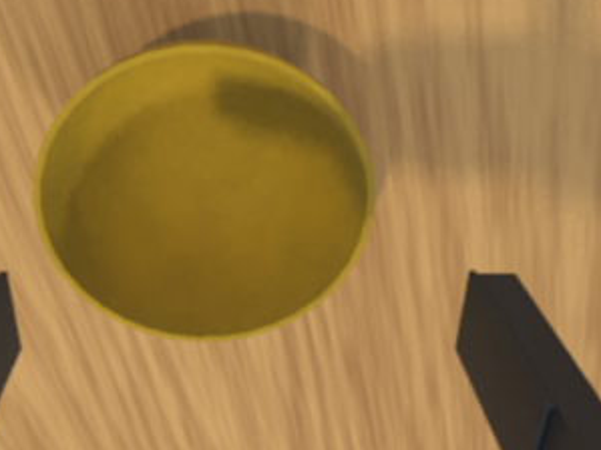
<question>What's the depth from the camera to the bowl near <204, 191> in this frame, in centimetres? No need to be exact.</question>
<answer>32 cm</answer>
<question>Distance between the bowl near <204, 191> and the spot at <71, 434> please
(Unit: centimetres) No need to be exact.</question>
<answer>20 cm</answer>
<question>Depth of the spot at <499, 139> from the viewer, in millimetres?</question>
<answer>330 mm</answer>
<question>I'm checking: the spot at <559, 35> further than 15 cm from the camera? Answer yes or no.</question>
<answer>Yes</answer>
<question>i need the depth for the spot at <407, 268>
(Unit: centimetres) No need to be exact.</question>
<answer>37 cm</answer>
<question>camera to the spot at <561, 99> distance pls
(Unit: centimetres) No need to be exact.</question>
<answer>32 cm</answer>
